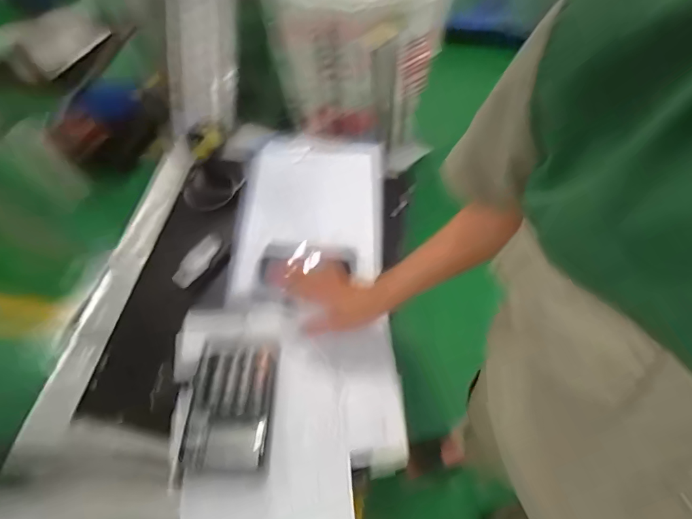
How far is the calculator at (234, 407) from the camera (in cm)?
59.5
